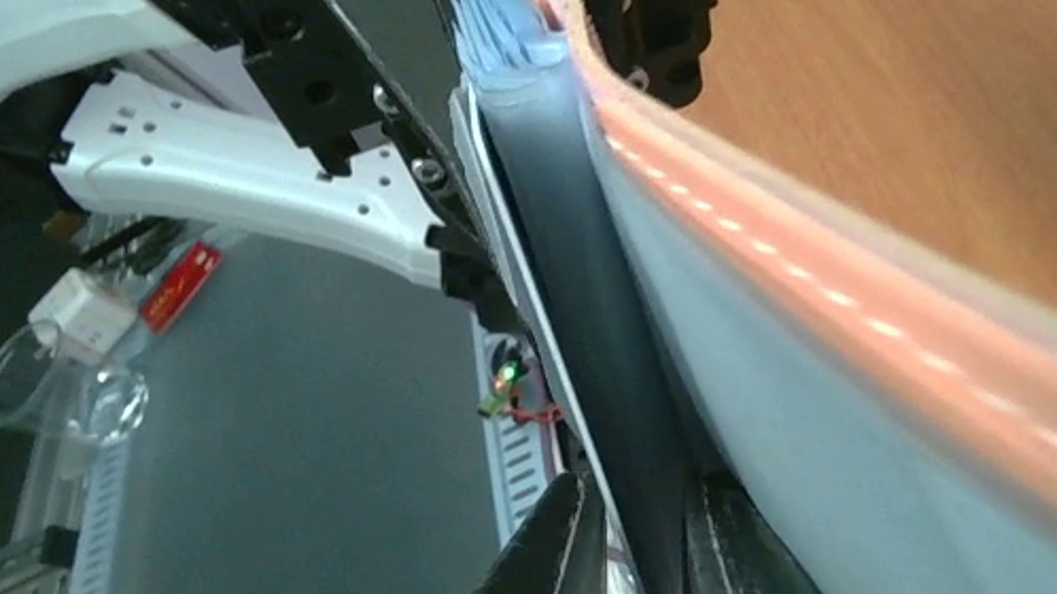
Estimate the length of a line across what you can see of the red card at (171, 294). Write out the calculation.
Actual size ≈ 8.6 cm
Opposite edges: (149, 323), (211, 247)
Apparent size = √((211 − 149)² + (323 − 247)²) = 98 px
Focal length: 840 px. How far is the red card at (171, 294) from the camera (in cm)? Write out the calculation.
Depth = focal length × actual size ÷ apparent size = 840 × 8.6 ÷ 98 = 73.7 cm
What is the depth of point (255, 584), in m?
0.554
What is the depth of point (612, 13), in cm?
15.1
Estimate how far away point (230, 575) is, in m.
0.569
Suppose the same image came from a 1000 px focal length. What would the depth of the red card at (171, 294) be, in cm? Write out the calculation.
Depth = focal length × actual size ÷ apparent size = 1000 × 8.6 ÷ 98 = 87.8 cm
